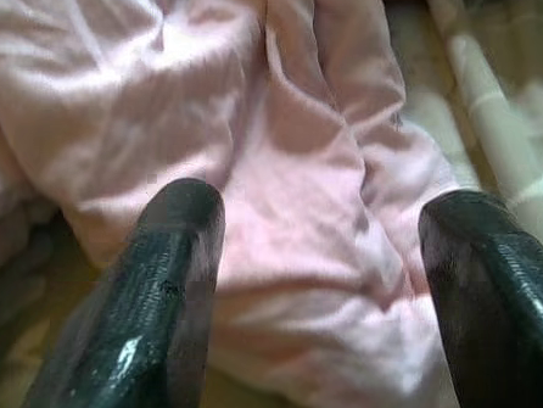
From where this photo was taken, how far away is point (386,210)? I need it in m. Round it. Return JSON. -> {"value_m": 0.21}
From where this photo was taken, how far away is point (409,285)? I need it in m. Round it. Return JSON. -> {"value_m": 0.19}
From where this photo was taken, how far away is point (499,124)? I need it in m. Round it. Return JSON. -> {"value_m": 0.25}
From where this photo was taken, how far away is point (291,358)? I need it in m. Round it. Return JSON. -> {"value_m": 0.17}
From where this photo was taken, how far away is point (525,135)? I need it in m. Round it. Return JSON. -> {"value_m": 0.26}
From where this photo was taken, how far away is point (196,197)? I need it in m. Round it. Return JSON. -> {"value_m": 0.10}
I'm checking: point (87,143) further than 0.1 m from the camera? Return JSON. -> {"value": true}
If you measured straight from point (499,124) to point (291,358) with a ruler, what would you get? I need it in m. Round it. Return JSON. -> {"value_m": 0.16}
